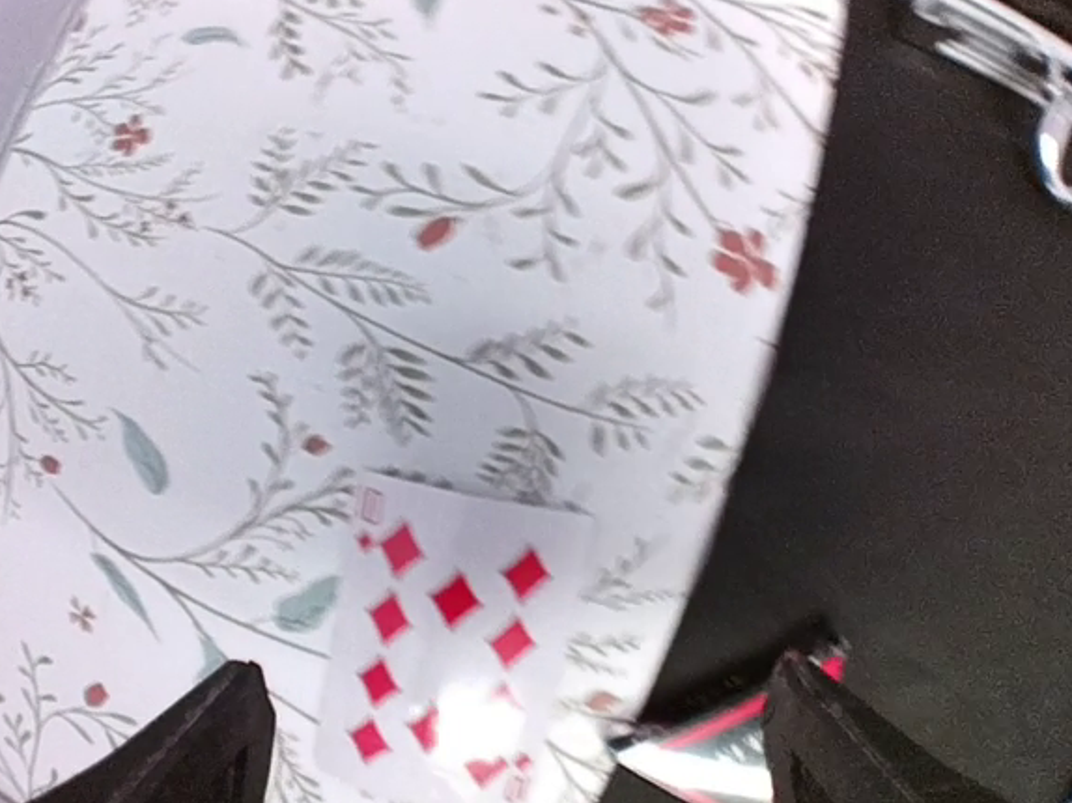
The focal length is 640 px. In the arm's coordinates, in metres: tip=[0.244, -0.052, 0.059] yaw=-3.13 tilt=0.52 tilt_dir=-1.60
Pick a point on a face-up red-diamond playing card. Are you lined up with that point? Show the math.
Face-up red-diamond playing card: at (460, 585)
Where the gripper would land: (514, 610)
Gap right in the picture ≈ -0.013 m
Gap up in the picture ≈ 0.006 m
Picture right, in the arm's axes = (cos(yaw), sin(yaw)) = (cos(-3.13), sin(-3.13)) = (-1.000, -0.012)
Picture up, in the arm's axes = (-sin(yaw), cos(yaw)) = (0.012, -1.000)
Move = gap right * picture right + gap up * picture up = -0.013 * (-1.000, -0.012) + 0.006 * (0.012, -1.000) = (0.013, -0.006) m
New position = tip + move = (0.244, -0.052) + (0.013, -0.006) = (0.257, -0.058) m
Length of the move = sqrt(0.013^2 + (-0.006)^2) = 0.014 m
Lined up (within 0.02 m)? 0.014 < 0.02, so yes
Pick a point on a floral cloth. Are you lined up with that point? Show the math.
Floral cloth: at (436, 211)
Where the gripper would land: (514, 610)
Gap right in the picture ≈ -0.019 m
Gap up in the picture ≈ 0.098 m
Picture right, in the arm's axes = (cos(yaw), sin(yaw)) = (cos(-3.13), sin(-3.13)) = (-1.000, -0.012)
Picture up, in the arm's axes = (-sin(yaw), cos(yaw)) = (0.012, -1.000)
Move = gap right * picture right + gap up * picture up = -0.019 * (-1.000, -0.012) + 0.098 * (0.012, -1.000) = (0.020, -0.098) m
New position = tip + move = (0.244, -0.052) + (0.020, -0.098) = (0.264, -0.150) m
Length of the move = sqrt(0.020^2 + (-0.098)^2) = 0.100 m
Lined up (within 0.02 m)? 0.100 >= 0.02, so no
